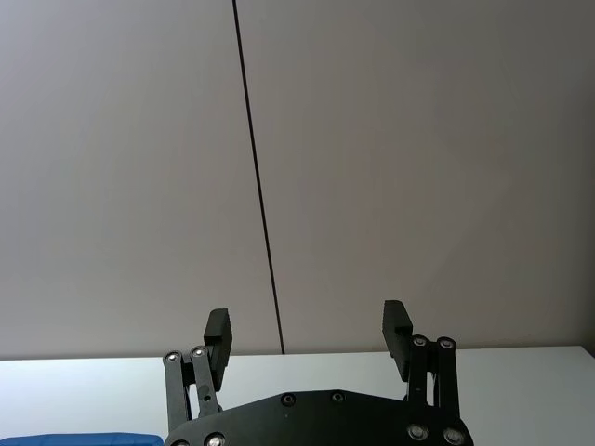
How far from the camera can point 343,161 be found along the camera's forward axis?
46.8 centimetres

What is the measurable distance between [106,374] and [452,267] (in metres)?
0.53

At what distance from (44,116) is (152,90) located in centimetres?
17.2

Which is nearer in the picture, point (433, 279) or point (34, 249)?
point (433, 279)

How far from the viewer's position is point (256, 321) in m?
0.56

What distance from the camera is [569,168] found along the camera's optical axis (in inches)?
16.74

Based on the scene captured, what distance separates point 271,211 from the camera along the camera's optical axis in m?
0.50

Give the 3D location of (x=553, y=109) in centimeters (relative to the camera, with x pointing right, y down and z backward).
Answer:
(29.1, -12.9, -40.9)

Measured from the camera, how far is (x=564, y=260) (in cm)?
45.8

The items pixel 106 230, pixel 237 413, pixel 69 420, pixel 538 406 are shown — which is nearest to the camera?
pixel 237 413

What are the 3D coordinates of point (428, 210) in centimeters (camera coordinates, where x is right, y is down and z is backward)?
(17.0, -1.7, -46.8)

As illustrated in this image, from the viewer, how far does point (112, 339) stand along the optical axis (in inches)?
23.88

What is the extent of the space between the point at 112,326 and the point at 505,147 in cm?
63.2

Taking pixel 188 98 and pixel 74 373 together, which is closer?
pixel 188 98

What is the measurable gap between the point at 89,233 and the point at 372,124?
445 mm

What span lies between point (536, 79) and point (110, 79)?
1.714ft

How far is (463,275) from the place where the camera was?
19.15 inches

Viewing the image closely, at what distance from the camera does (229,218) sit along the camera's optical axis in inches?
20.31

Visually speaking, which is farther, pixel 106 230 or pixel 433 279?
pixel 106 230

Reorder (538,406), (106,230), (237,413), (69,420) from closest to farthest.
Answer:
(237,413)
(538,406)
(69,420)
(106,230)

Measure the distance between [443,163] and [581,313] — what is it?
27.3 centimetres

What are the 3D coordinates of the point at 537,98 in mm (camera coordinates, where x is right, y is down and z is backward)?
(273, -142, -409)

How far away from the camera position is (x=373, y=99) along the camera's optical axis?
44.0 cm
